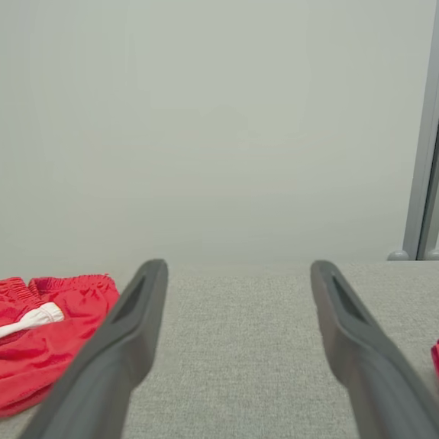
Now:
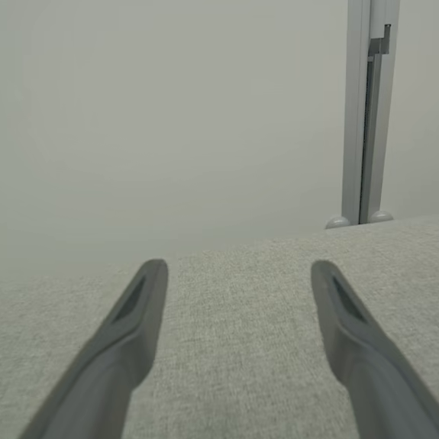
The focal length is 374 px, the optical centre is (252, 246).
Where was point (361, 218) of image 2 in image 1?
[418, 254]
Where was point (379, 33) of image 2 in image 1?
out of view
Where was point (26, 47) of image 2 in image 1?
[192, 110]
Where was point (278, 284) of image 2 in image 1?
[355, 289]
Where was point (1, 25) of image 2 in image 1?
[179, 95]
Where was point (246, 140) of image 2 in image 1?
[335, 185]
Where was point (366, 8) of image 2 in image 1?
out of view
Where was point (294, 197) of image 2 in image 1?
[365, 230]
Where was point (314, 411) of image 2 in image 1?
hidden
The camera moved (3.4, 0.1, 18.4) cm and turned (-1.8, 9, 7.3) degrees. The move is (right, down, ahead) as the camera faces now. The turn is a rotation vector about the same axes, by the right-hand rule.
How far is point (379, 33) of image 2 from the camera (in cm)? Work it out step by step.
Same point in image 1: out of view, so can't triangulate
Depth ≈ 47.7 cm
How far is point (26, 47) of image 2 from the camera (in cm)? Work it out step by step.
Same point in image 1: (192, 110)
Lens distortion: too large to triangulate
Depth ≈ 42.8 cm
